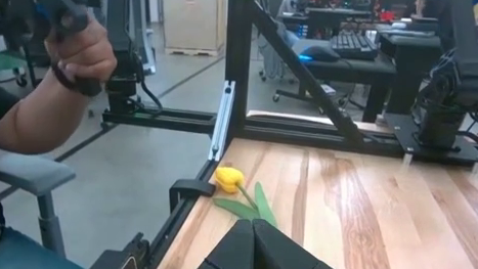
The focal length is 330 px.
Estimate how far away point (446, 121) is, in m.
0.539
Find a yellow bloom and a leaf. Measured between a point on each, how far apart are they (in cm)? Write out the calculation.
Yellow bloom: at (230, 178), depth ≈ 45.2 cm
Leaf: at (260, 194), depth ≈ 43.0 cm
Offset across the image ≈ 4.3 cm
Depth offset = 45.2 - 43.0 = 2.2 cm
Total distance = √(offset across the image² + depth offset²) = √(4.3² + 2.2²) = 4.8 cm
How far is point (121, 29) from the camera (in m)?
0.607
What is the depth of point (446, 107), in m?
0.528
